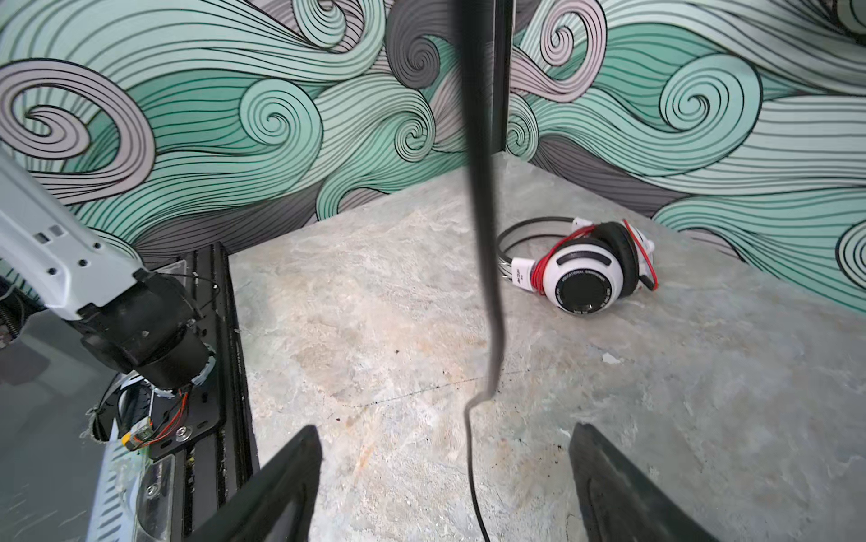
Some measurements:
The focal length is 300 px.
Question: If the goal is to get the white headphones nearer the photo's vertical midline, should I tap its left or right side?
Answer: Right

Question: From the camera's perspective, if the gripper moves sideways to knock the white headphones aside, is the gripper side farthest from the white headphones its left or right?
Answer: Left

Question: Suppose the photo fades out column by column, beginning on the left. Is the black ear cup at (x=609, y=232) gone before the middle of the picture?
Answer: No

